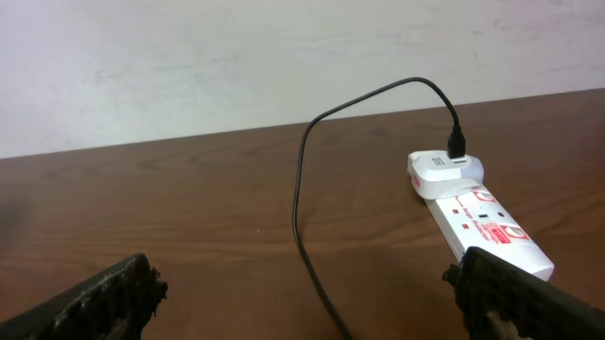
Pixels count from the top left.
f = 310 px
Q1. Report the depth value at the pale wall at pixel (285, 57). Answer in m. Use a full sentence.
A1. The depth of the pale wall at pixel (285, 57) is 0.551 meters.

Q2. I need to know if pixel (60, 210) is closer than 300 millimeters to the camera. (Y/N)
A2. N

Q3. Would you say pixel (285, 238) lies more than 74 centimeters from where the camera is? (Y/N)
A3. N

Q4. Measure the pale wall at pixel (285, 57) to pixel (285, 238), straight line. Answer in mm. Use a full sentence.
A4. A straight line from the pale wall at pixel (285, 57) to pixel (285, 238) would be 346 millimeters long.

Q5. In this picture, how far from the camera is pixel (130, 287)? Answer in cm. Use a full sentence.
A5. Looking through the camera, pixel (130, 287) is about 7.8 centimeters away.

